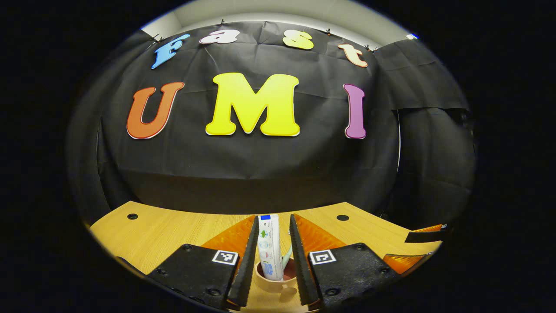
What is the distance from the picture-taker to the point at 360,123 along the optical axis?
21.79 inches

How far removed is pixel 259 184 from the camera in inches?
18.94

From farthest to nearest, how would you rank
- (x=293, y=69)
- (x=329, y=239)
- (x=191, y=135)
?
(x=293, y=69) > (x=191, y=135) > (x=329, y=239)

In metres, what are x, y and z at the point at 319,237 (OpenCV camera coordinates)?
(0.035, 0.071, 0.092)

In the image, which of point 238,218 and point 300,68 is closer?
point 238,218

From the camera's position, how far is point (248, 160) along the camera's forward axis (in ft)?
1.530

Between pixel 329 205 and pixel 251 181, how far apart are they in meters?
0.367

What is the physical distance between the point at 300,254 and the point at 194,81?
0.632 m

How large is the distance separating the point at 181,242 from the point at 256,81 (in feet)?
2.180

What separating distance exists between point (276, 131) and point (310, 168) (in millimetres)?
203

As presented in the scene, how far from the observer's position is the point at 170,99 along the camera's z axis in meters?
0.373

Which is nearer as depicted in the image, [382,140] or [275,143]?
[275,143]

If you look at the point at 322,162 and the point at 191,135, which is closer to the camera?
the point at 191,135

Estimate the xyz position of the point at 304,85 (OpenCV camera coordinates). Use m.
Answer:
(0.125, -0.369, 0.521)

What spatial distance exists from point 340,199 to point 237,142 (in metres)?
0.528

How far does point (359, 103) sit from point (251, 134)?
551 millimetres

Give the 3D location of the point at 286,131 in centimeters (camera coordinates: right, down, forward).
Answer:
(3.8, -12.0, 50.4)

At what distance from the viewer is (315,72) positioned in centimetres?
53.0

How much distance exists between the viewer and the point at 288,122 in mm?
505

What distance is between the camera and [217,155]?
1.432 ft

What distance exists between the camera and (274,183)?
0.497 m

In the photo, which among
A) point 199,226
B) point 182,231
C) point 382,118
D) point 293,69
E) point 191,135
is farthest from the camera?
point 382,118

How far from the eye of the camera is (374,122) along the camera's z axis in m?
0.583
